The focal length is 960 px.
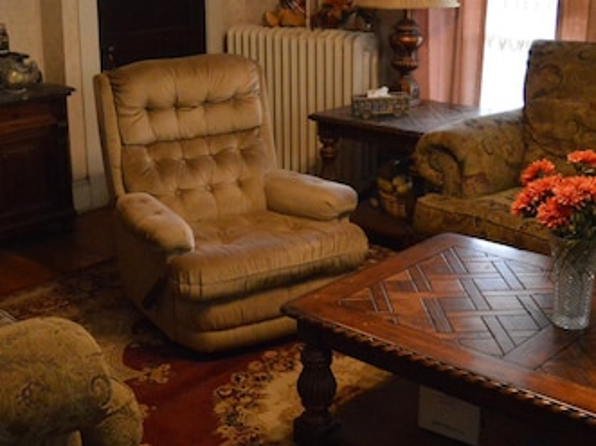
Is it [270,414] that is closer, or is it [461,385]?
[461,385]

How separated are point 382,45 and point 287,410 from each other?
2521 mm

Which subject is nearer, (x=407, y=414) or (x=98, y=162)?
(x=407, y=414)

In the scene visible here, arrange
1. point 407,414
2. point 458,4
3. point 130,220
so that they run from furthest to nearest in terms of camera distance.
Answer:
1. point 458,4
2. point 130,220
3. point 407,414

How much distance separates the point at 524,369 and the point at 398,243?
2143 mm

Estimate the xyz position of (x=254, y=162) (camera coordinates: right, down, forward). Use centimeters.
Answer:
(-18, -26, 407)

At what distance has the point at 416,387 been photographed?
3.08 metres

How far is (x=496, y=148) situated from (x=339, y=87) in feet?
4.06

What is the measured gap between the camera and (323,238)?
3558 mm

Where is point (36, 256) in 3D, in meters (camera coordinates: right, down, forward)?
(-1.25, 0.16, 4.57)

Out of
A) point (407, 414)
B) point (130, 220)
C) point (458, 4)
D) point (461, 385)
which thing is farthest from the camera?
point (458, 4)

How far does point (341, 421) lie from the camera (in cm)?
291

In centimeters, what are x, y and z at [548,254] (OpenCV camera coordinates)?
(87, 11, 343)

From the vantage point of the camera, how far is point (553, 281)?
2.74 metres

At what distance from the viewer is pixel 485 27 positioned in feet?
15.2

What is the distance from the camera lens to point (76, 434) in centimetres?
215

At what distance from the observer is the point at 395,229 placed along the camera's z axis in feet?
14.9

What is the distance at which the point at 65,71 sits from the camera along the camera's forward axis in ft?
16.2

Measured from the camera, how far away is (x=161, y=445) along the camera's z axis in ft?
9.73

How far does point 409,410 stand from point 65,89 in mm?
2559

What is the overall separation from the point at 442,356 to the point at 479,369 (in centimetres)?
11

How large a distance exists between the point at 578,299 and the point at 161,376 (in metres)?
1.49

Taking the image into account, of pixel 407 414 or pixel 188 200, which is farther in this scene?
pixel 188 200
